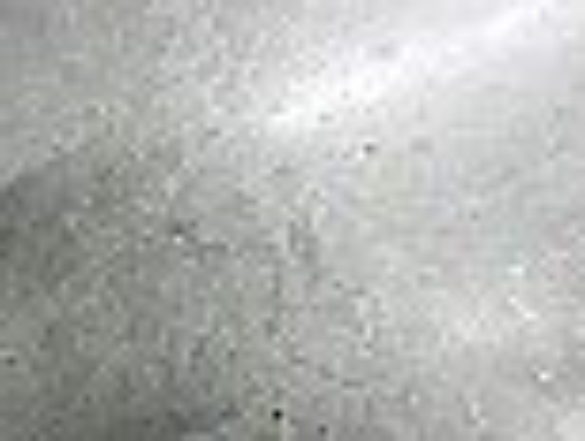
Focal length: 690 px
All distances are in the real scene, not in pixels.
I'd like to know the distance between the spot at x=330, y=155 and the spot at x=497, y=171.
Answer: roughly 133 mm
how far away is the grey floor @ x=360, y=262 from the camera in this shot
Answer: The depth is 562 mm.
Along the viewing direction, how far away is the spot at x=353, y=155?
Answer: Approximately 576 mm.
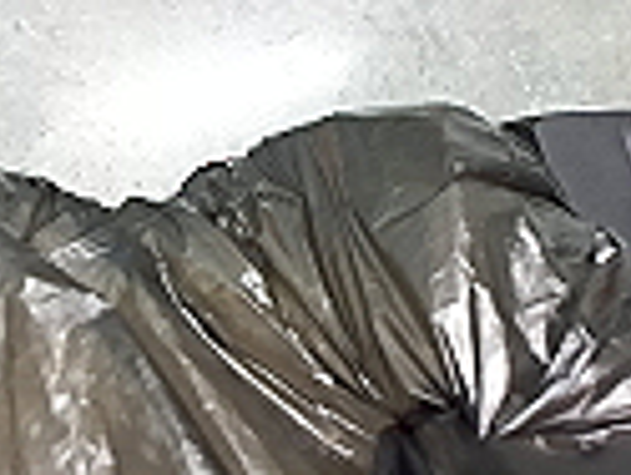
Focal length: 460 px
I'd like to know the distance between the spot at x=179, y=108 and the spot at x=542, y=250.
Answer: roughly 730 mm
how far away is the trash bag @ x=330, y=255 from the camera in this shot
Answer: The depth is 137 mm.
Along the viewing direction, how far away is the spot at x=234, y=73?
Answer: Approximately 788 mm.
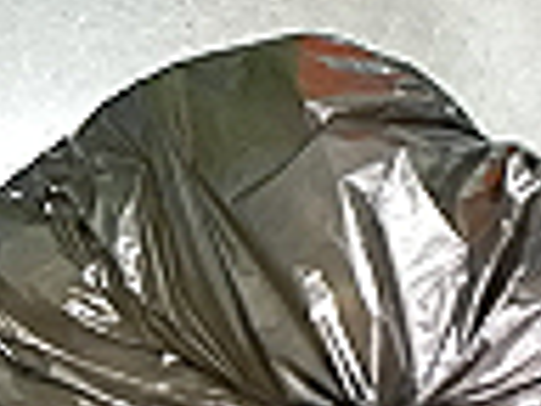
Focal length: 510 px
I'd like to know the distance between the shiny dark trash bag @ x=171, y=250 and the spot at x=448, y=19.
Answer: roughly 977 mm
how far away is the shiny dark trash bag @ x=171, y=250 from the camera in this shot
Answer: The depth is 129 mm.
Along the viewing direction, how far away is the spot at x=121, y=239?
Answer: Approximately 131 mm.
